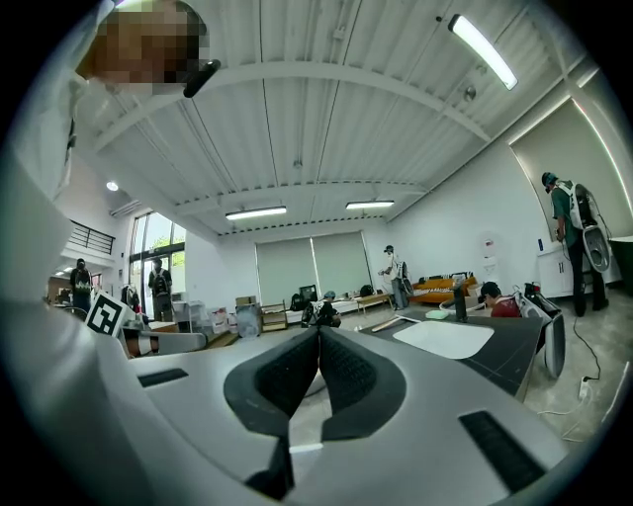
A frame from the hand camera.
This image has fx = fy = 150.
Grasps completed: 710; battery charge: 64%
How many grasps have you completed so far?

You have completed 710 grasps.

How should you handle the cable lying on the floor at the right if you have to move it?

Lift it gently, without yanking.

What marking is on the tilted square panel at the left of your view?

It has a blocky black-and-white pattern like a printed fiducial marker.

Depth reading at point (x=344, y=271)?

16 ft.

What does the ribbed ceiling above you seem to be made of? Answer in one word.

Metal

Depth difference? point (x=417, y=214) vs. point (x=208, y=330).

2 ft.

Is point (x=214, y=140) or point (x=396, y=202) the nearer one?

Point (x=214, y=140).

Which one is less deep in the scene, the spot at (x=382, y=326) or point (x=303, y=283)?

The spot at (x=382, y=326).

